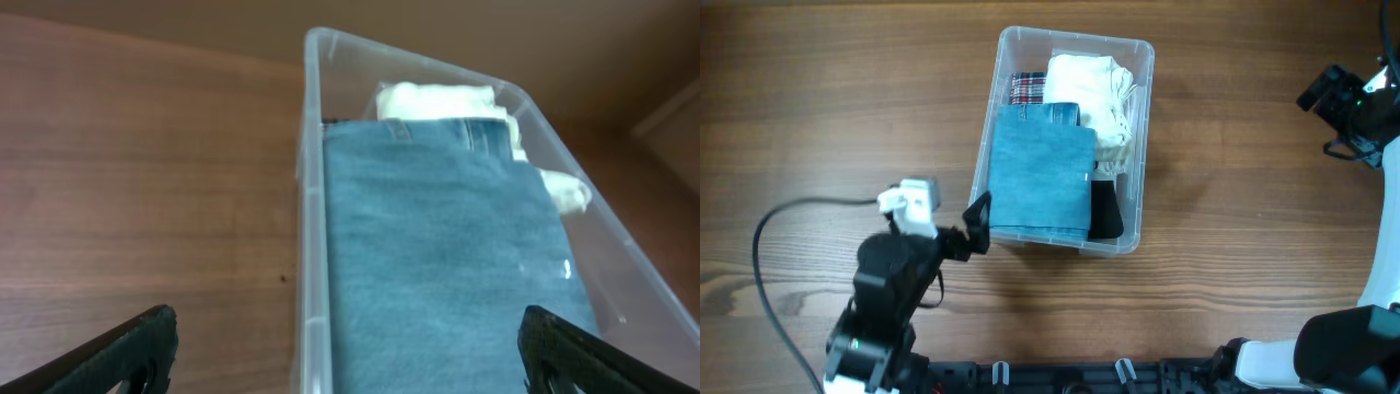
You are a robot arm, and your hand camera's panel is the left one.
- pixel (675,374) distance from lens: 0.25 metres.
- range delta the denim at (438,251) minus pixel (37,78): -0.16 metres.
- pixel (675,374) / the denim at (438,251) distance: 0.20 metres.
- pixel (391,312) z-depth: 0.19 metres.
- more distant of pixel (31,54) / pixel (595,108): Pixel (595,108).
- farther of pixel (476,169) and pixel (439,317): Pixel (476,169).
